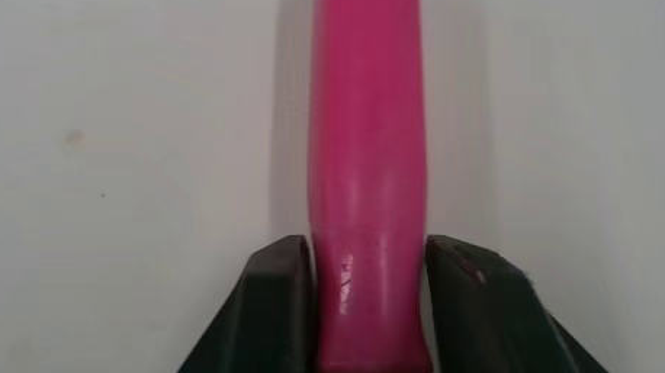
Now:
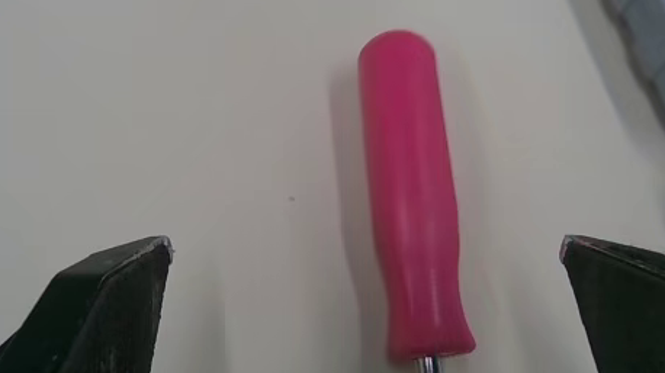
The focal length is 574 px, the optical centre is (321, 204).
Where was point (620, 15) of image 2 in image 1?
out of view
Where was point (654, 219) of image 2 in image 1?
out of view
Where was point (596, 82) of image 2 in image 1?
out of view
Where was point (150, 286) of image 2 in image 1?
on the gripper
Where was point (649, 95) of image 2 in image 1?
out of view
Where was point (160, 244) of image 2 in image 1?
on the gripper
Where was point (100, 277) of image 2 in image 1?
on the gripper
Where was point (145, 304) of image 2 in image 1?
on the gripper
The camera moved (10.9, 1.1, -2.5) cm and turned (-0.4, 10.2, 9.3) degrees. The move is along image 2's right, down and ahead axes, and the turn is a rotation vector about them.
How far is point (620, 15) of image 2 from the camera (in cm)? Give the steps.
In image 1: out of view, so can't triangulate
Depth ≈ 18.3 cm
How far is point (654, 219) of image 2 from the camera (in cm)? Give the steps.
In image 1: out of view, so can't triangulate
Depth ≈ 15.5 cm
